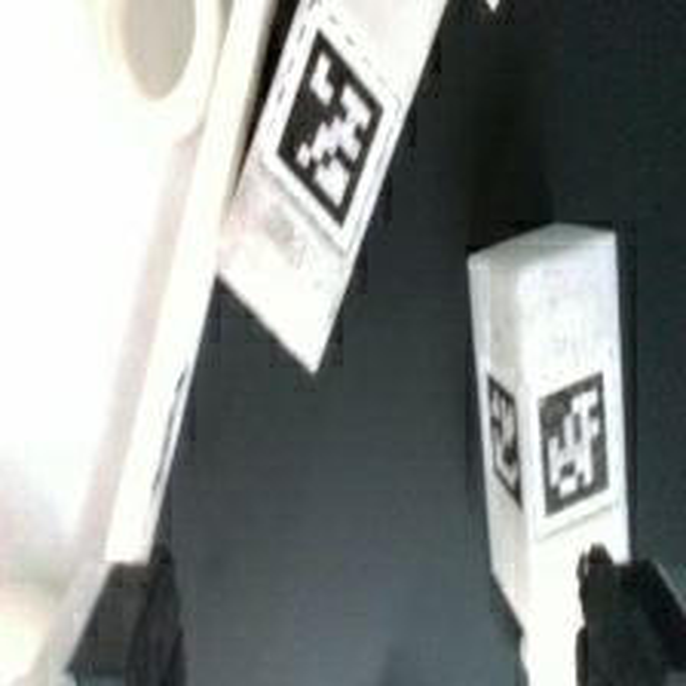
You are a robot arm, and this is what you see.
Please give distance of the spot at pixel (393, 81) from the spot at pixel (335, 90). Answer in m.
0.014 m

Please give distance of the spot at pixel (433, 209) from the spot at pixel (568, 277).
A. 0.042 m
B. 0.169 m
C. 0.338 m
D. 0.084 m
A. 0.042 m

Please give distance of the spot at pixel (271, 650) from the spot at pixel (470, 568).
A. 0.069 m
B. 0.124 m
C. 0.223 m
A. 0.069 m

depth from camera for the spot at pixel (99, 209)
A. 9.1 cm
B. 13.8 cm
B. 13.8 cm

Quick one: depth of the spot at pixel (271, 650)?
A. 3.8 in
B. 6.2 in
B. 6.2 in

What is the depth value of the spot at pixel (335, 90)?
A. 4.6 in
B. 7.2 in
A. 4.6 in

